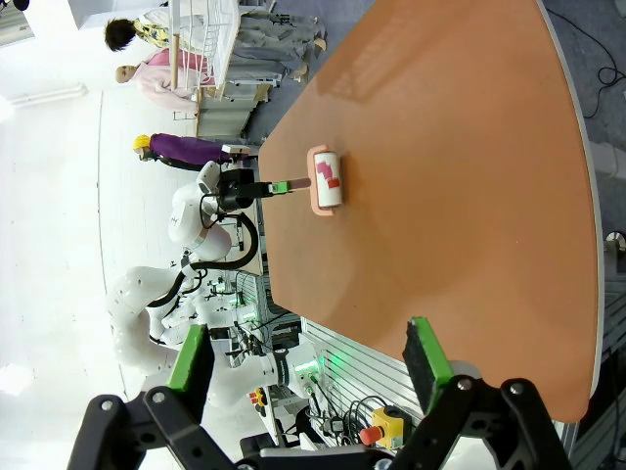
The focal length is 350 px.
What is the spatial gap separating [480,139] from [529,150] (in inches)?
2.87

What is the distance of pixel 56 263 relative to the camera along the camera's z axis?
3.867 metres

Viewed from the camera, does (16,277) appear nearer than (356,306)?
No

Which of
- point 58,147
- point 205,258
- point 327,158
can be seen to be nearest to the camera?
point 327,158

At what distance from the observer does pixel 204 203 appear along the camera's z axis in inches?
31.49

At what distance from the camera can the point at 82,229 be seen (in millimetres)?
4079

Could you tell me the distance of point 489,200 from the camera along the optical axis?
0.371m

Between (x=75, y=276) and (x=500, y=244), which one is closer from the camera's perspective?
(x=500, y=244)

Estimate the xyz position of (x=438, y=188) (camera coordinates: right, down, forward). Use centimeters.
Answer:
(16.8, -7.2, 45.3)

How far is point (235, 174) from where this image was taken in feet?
2.595

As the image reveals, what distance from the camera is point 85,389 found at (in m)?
3.830

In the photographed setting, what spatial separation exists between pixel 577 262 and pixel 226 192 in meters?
0.688

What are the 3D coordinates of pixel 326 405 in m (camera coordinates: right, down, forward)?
(0.043, 0.559, 1.122)

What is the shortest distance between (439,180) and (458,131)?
0.073m

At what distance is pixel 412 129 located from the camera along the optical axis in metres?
0.493

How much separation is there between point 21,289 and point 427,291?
516.5 cm

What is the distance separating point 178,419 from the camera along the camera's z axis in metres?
0.085

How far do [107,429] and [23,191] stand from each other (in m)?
5.410

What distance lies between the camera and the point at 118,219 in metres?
4.321

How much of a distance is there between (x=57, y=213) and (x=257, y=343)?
3.682 metres

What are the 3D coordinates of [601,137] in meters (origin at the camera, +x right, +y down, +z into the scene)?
(1.136, -0.412, 1.024)

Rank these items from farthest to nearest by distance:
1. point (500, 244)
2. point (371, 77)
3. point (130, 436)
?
1. point (371, 77)
2. point (500, 244)
3. point (130, 436)

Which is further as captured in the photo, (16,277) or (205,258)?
(16,277)
